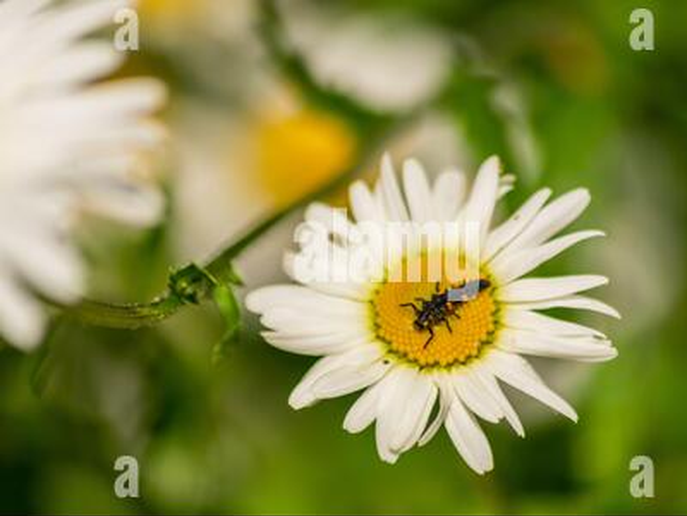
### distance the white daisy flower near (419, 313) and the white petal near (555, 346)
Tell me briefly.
Estimated: 21 mm.

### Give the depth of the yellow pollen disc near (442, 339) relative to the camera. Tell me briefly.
Close to 227 mm.

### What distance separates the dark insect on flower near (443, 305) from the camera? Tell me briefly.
I'd estimate 230 mm.

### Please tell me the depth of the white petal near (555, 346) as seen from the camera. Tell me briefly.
It's about 219 mm away.

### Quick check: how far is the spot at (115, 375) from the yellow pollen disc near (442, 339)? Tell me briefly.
The distance is about 111 mm.

